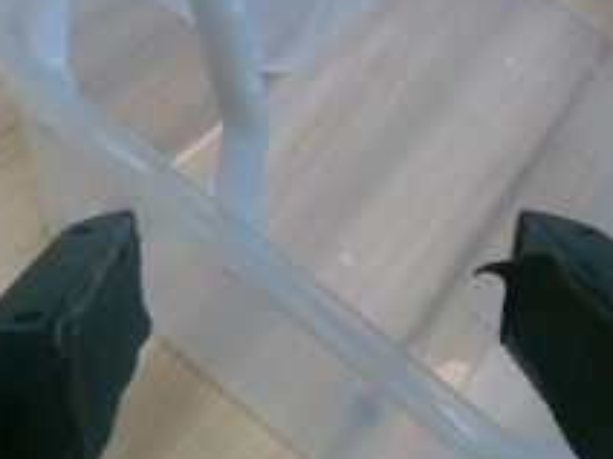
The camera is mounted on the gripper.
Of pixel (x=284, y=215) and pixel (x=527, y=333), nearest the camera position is pixel (x=527, y=333).
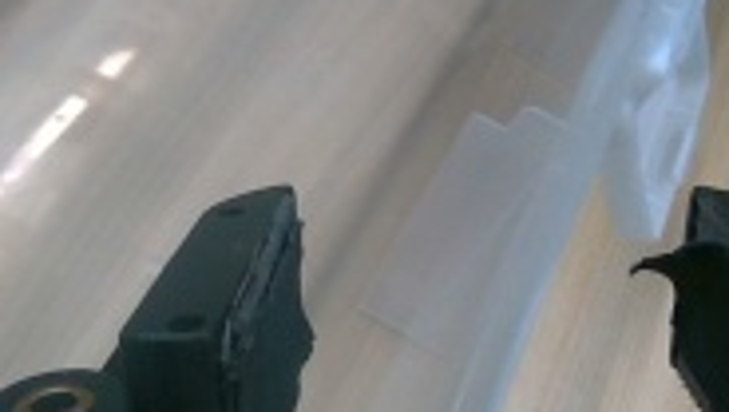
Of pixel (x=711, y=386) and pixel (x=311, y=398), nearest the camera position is pixel (x=711, y=386).
